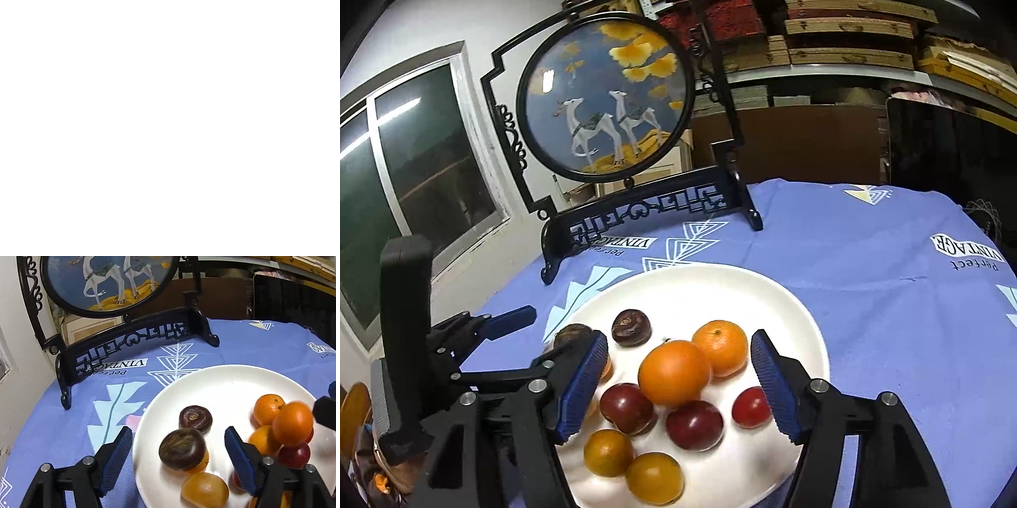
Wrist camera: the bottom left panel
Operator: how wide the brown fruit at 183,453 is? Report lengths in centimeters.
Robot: 4.1 cm
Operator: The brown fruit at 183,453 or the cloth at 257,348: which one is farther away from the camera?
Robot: The cloth
